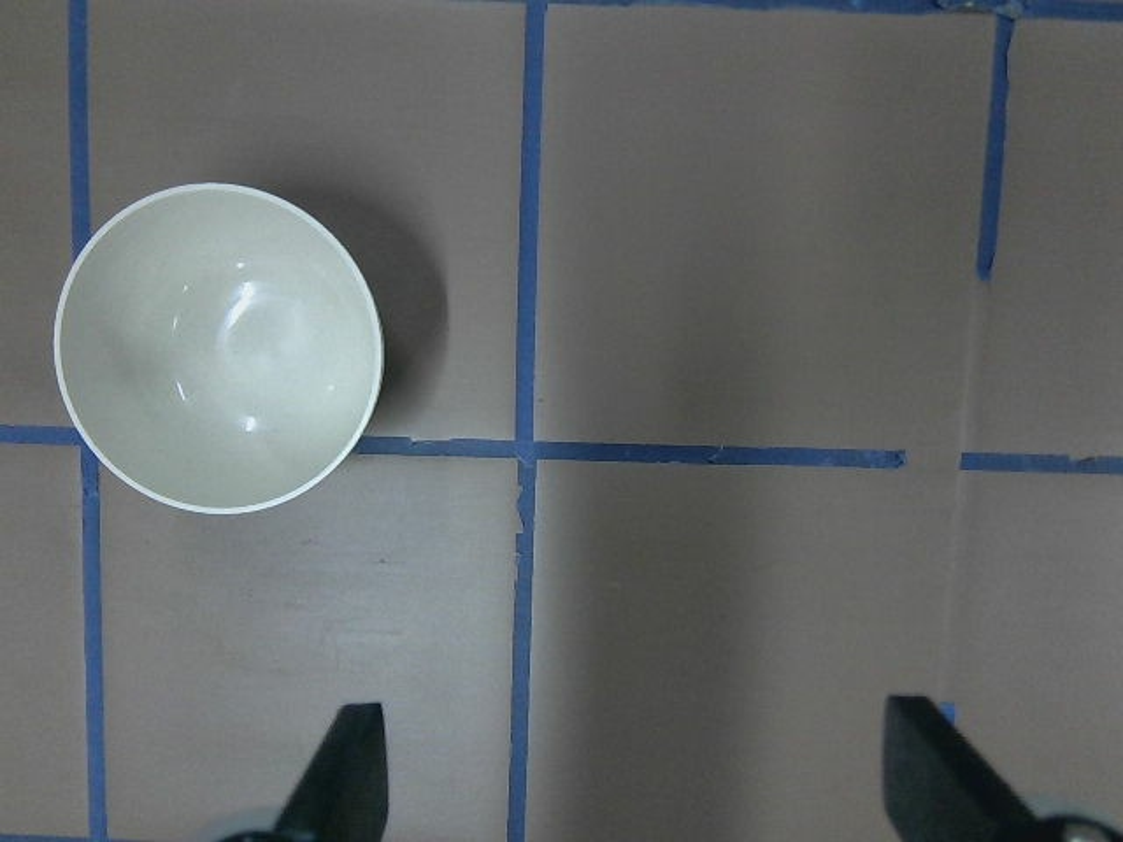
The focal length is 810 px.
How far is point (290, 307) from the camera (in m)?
0.44
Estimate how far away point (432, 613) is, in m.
0.45
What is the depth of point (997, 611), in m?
0.45
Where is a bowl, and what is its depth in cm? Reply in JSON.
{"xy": [220, 332], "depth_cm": 44.1}
